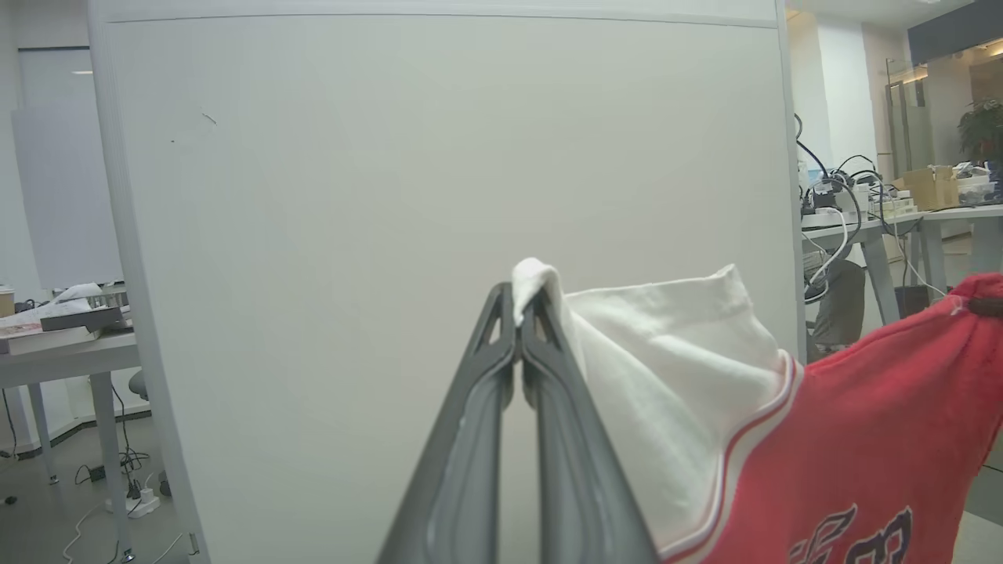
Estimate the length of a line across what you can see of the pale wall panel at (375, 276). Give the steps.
Real size ≈ 103.9 cm
Edges: (127, 285), (797, 263)
Apparent size = √((797 - 127)² + (285 - 263)²) = 670 px
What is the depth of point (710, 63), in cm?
60.3
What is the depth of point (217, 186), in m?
0.485
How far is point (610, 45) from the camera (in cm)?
56.6
